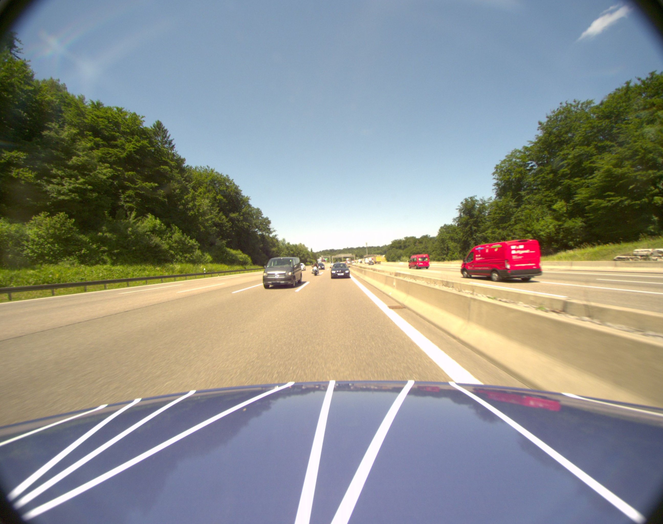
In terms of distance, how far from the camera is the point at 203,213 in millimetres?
48080

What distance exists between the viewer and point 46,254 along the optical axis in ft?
63.1

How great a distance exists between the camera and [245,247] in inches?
2940

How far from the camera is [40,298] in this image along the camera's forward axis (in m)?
14.1

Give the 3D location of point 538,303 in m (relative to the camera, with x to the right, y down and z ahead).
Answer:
(7.20, 1.35, 8.16)

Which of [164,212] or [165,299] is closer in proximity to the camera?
[165,299]

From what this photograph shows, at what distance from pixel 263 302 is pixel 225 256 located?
44.1 meters

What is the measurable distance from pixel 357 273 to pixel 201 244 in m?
34.6

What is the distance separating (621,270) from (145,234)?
49.4 m

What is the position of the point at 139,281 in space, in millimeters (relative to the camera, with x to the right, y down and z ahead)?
(-17632, 1502, 21220)

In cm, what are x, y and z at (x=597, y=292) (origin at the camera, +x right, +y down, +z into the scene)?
(1134, 117, 998)

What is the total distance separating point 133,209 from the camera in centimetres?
3208

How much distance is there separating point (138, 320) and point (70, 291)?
17.6 metres

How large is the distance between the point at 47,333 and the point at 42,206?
2505cm

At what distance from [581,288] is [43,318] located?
73.4ft

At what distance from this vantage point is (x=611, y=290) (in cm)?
1034

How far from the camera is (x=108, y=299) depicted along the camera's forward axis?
12666mm

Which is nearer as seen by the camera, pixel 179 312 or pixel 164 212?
pixel 179 312

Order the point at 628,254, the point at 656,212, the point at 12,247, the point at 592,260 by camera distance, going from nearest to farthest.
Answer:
the point at 592,260 < the point at 12,247 < the point at 628,254 < the point at 656,212

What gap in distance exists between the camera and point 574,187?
34.5 m

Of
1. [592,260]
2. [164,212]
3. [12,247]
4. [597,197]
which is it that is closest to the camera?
[592,260]

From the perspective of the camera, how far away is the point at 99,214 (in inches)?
1207

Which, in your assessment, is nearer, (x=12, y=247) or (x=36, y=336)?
(x=36, y=336)
